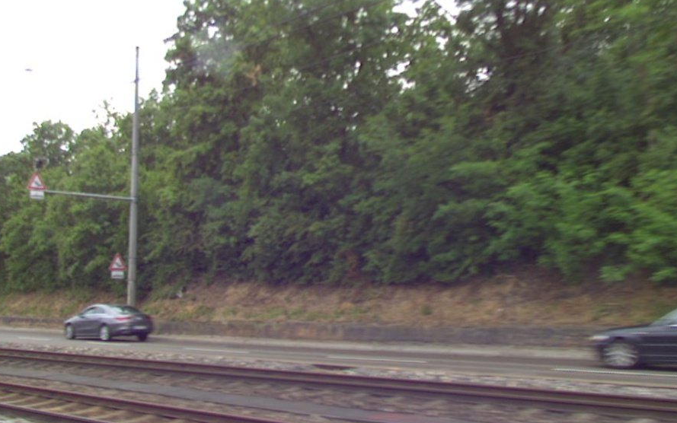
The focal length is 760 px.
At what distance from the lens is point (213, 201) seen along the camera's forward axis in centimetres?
3128

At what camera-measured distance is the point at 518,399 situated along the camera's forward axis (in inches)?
384

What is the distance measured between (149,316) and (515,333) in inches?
521

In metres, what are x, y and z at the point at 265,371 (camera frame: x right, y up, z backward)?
(-1.43, -3.02, -14.46)

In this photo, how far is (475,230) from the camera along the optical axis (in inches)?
878

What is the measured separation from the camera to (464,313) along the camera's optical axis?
70.7 ft

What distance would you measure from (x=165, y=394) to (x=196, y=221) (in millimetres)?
21291

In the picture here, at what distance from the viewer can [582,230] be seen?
19.9 metres

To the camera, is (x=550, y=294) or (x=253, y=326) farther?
(x=253, y=326)

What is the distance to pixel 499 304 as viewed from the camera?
2152cm

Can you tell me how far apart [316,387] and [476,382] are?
8.07ft

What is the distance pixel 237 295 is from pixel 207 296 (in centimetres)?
183

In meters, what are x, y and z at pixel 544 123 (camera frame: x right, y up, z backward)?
(5.68, 2.31, -22.09)

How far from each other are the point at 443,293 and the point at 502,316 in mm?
2647

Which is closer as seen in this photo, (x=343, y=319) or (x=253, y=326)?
(x=343, y=319)

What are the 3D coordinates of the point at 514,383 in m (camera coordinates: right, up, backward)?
(2.73, -2.61, -11.96)

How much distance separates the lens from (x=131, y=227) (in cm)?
3561

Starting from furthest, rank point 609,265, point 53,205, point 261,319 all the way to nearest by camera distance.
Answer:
point 53,205 > point 261,319 > point 609,265

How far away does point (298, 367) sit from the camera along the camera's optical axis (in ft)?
48.9

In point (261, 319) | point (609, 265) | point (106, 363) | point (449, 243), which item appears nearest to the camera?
point (106, 363)

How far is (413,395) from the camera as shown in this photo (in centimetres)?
1052

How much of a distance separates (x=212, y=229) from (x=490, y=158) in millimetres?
12705

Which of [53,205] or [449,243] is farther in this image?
[53,205]
